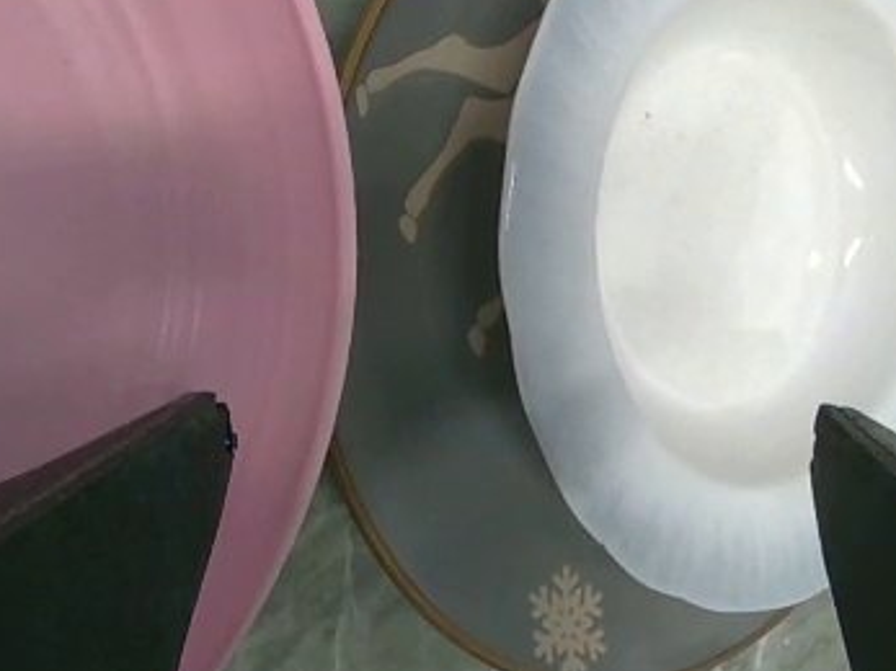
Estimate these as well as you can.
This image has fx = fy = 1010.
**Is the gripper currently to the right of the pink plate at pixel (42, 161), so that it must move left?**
Yes.

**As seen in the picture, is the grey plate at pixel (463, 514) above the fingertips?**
No.

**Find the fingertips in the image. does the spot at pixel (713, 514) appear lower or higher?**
Lower.

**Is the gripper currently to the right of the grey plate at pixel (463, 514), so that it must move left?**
Yes.

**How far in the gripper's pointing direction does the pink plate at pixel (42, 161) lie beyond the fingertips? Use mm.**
~29 mm.

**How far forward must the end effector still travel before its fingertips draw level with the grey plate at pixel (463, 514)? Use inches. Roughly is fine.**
~1 in.

